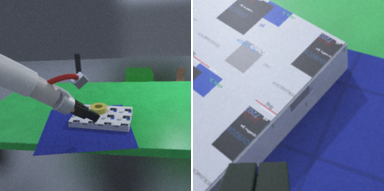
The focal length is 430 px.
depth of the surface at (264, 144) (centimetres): 19.8
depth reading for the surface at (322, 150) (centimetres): 20.5
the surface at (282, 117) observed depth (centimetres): 19.9
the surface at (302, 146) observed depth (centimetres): 20.8
